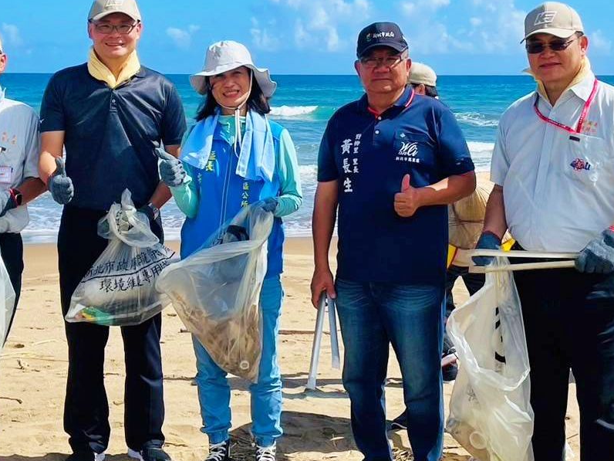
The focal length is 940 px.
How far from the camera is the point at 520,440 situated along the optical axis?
3392 mm

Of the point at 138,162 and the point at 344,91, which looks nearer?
the point at 138,162

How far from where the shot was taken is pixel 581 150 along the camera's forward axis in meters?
3.14

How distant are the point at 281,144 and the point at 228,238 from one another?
43cm

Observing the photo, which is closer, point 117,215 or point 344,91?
point 117,215

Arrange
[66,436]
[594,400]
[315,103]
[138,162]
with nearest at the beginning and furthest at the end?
[594,400] < [138,162] < [66,436] < [315,103]

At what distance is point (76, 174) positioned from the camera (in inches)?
150

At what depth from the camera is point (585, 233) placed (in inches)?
125

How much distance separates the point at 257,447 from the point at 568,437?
1658 mm

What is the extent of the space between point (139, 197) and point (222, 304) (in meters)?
0.59

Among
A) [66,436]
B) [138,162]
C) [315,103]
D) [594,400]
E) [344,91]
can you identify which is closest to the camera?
[594,400]

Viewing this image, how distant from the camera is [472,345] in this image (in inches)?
138

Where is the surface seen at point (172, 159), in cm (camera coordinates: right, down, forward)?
(-50, -27, 353)

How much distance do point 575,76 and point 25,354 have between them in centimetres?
424

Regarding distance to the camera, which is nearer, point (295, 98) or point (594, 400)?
point (594, 400)

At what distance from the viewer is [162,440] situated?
4.11 metres

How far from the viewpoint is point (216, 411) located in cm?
393

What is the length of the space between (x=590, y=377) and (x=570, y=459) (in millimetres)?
1280

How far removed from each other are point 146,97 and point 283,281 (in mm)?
5175

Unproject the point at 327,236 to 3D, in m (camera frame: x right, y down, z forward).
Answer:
(0.08, 0.02, 3.77)

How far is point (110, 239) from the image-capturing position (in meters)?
3.82

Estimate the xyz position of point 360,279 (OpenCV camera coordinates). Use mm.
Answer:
(202, 183, 3561)

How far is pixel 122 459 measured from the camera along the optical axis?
13.8 ft
